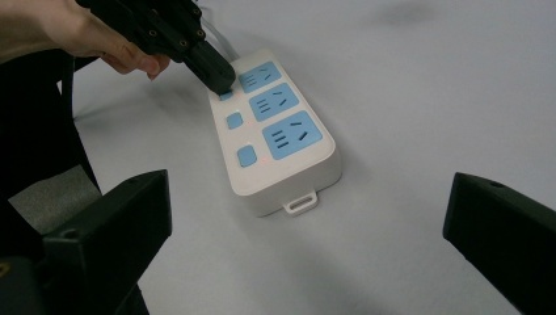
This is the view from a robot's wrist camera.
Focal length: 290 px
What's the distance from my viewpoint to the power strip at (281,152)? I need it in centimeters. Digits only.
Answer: 18.1
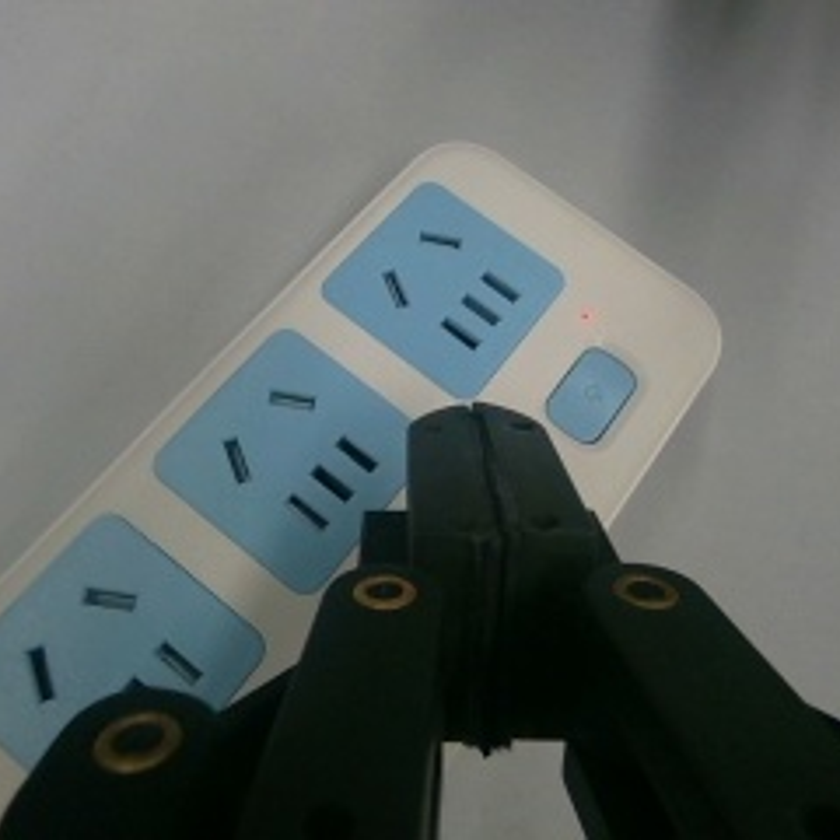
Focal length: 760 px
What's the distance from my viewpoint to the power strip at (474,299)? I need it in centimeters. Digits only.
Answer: 13.8
